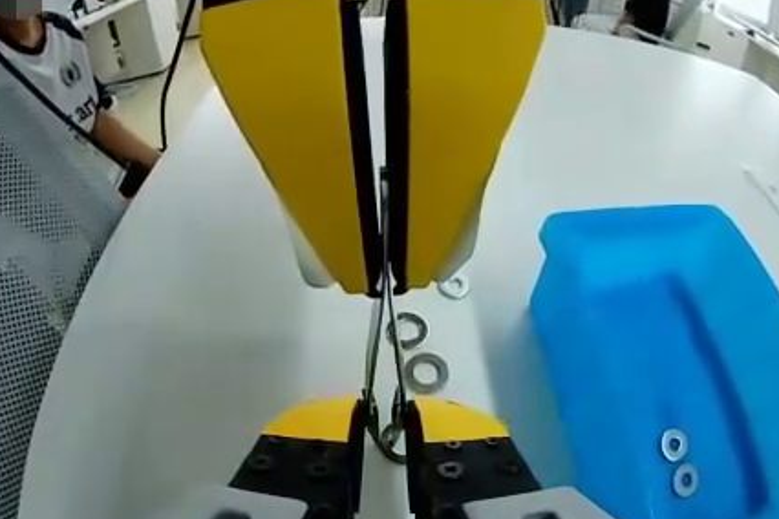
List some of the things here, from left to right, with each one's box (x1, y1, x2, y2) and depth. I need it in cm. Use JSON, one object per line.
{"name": "metal washer", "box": [437, 274, 470, 300], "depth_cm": 19.1}
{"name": "metal washer", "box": [660, 428, 688, 462], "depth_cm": 11.6}

